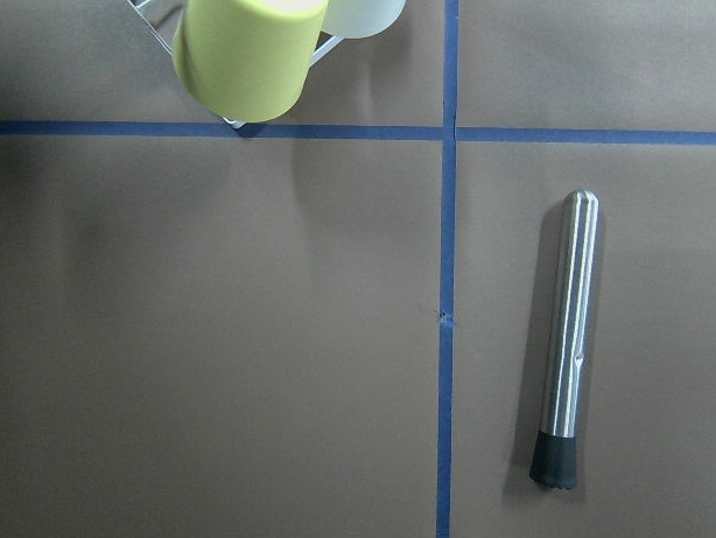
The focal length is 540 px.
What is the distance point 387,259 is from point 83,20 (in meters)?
0.274

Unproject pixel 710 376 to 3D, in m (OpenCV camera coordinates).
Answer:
(0.260, 0.079, 0.396)

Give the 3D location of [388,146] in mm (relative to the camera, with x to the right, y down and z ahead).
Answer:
(22, -88, 391)

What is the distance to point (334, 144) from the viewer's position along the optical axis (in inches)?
15.35

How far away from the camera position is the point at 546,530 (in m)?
0.395

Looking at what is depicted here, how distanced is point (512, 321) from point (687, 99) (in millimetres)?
206

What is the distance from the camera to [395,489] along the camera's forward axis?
392 millimetres

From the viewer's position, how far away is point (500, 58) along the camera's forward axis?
39.2 cm

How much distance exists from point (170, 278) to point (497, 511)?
0.291 m

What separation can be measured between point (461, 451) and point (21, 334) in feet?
1.072

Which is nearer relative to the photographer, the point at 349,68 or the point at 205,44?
the point at 205,44

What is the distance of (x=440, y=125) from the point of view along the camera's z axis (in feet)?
1.284

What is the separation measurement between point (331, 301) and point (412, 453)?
12.5 cm

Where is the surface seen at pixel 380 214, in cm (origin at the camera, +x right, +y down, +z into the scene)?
(1.6, -3.9, 39.1)

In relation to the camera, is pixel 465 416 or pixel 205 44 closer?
pixel 205 44

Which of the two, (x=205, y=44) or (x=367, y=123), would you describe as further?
(x=367, y=123)

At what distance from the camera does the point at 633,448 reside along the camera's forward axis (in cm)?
39.6

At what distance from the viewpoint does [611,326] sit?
395 millimetres

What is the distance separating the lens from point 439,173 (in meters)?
0.392

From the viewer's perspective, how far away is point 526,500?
0.394 m

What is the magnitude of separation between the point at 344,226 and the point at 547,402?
19.0 centimetres
